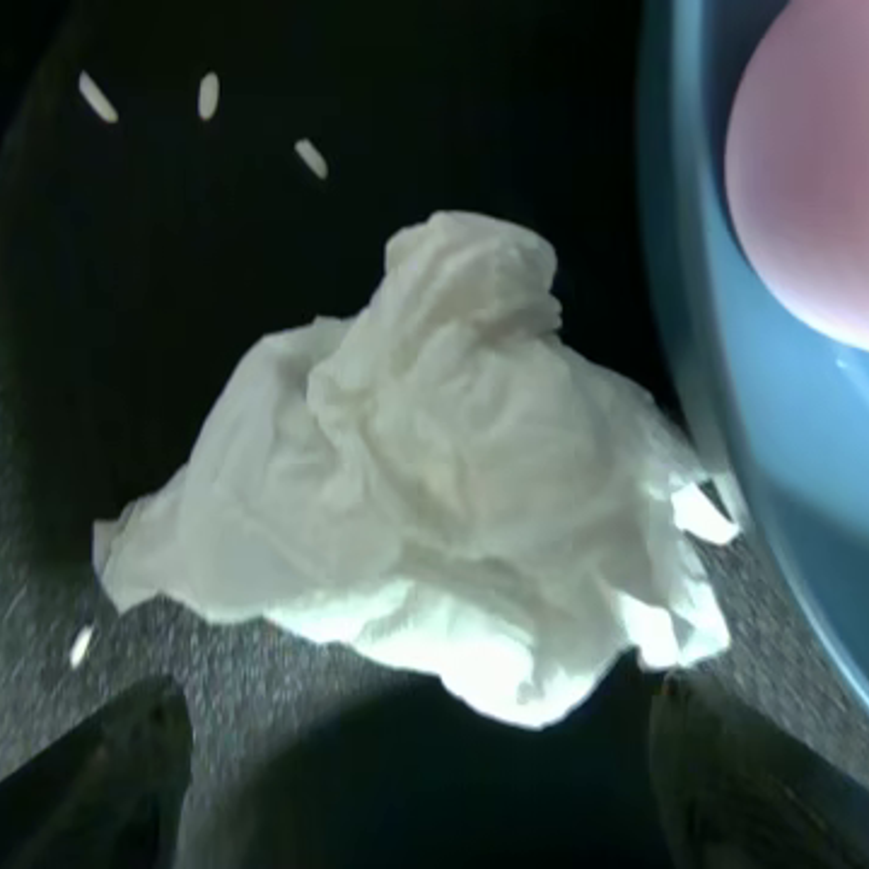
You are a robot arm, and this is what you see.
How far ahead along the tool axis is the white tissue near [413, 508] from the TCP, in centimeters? 1.4 cm
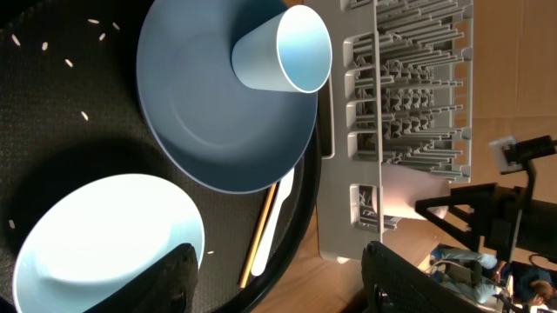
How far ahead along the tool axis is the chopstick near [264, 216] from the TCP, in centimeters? 20.6 cm
